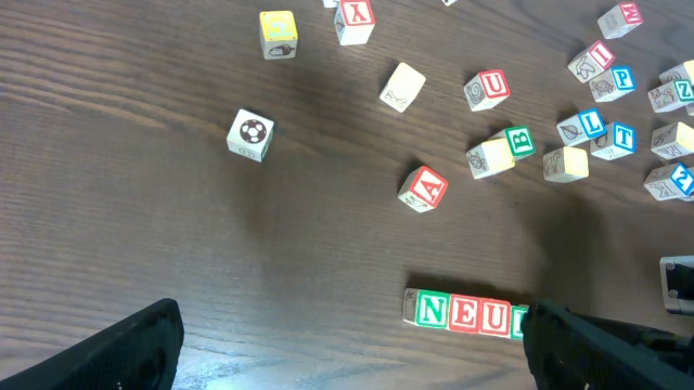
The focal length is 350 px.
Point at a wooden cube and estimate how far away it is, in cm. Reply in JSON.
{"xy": [565, 161], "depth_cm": 36.0}
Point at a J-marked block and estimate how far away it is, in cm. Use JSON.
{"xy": [490, 156], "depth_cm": 34.0}
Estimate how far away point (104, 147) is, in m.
0.289
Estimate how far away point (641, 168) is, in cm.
42.5
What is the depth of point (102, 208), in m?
0.279
